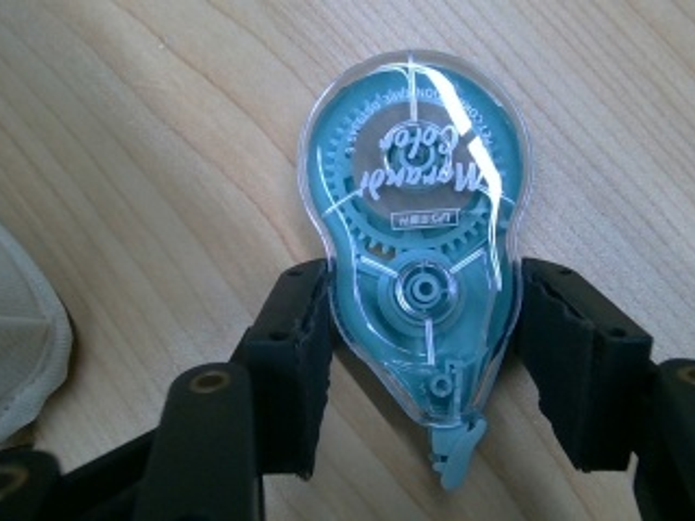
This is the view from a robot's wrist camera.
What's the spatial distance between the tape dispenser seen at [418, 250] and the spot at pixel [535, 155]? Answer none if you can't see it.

49 millimetres

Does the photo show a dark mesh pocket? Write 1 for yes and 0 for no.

0

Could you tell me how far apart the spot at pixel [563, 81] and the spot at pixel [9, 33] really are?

142 millimetres

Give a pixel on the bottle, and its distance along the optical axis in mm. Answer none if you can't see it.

none

